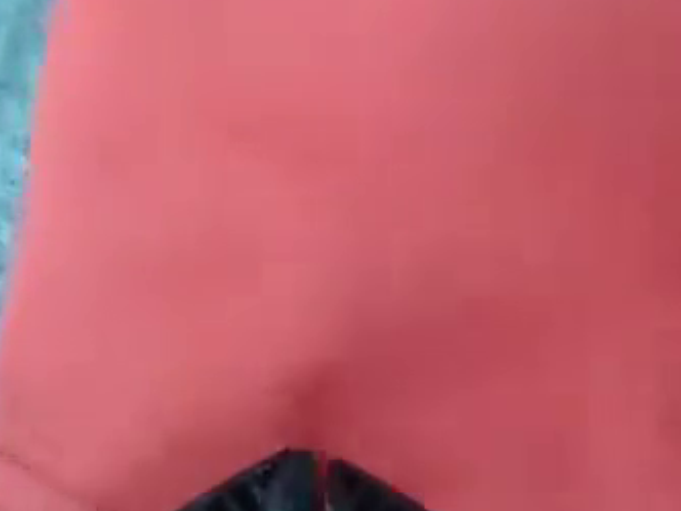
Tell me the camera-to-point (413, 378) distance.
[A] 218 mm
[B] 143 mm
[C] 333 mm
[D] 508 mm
[B] 143 mm

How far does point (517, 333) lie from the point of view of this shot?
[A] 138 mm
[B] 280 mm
[A] 138 mm

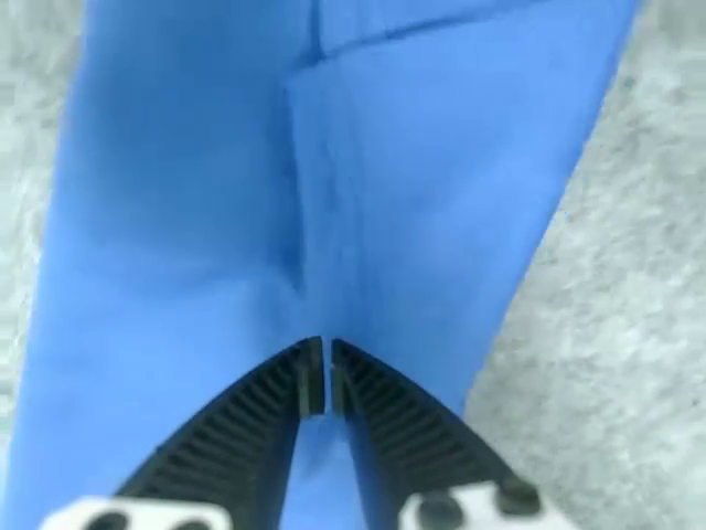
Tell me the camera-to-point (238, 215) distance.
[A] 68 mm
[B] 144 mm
[B] 144 mm

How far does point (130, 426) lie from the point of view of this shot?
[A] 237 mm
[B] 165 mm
[B] 165 mm

